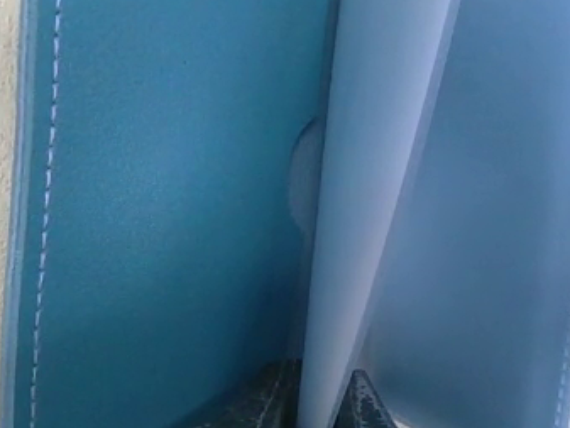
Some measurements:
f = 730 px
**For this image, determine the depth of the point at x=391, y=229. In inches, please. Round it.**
4

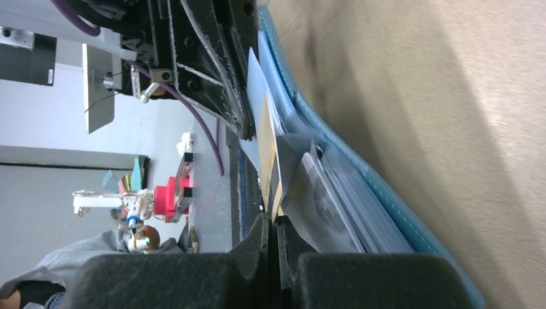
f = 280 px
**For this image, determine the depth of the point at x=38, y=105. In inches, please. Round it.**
98

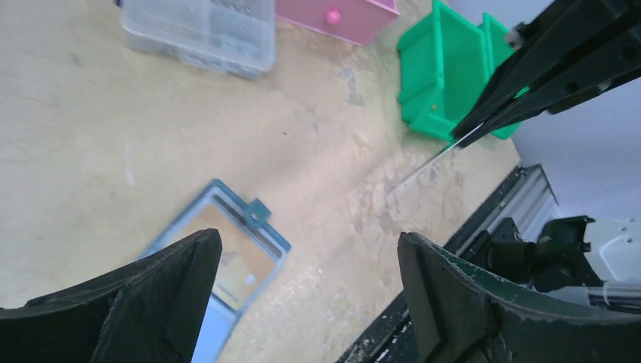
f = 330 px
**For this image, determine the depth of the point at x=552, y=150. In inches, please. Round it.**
26

